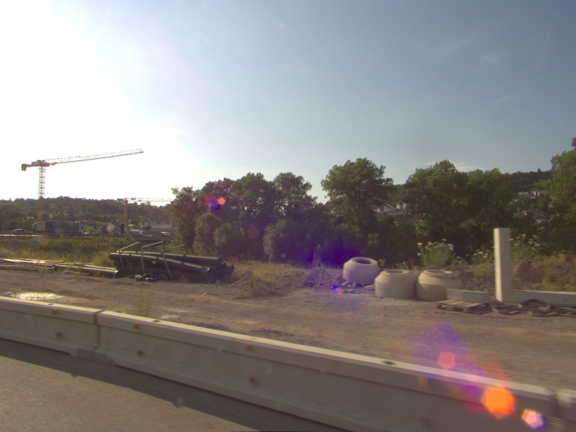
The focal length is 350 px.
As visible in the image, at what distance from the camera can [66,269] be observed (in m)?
17.7

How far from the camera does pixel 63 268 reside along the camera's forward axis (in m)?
18.0

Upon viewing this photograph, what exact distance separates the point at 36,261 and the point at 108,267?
6.27 metres

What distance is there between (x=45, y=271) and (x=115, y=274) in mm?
4951

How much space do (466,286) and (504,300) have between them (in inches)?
72.7

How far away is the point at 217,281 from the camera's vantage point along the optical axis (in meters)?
13.4

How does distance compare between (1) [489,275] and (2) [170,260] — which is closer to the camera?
(1) [489,275]

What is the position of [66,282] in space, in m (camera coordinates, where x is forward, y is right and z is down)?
(13.13, -8.52, 2.43)

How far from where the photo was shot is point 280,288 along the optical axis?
39.0 ft

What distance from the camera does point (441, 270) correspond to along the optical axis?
38.8 ft

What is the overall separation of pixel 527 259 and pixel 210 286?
1062 cm

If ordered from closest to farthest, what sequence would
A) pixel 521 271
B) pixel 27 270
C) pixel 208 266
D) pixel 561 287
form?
1. pixel 561 287
2. pixel 521 271
3. pixel 208 266
4. pixel 27 270

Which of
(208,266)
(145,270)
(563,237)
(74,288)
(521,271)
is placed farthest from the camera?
(563,237)

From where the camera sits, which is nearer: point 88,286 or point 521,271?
point 521,271

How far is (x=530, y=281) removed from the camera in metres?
10.5

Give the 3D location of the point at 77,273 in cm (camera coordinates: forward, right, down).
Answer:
(1637, -1003, 262)

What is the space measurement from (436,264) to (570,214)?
8668cm

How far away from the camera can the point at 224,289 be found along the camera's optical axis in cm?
1176

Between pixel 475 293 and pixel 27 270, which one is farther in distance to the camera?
pixel 27 270

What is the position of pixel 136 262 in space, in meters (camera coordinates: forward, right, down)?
(15.91, -6.98, 2.05)

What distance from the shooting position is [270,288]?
36.7 feet

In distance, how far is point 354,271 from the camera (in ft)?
40.8

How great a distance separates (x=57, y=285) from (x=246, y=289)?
22.5ft
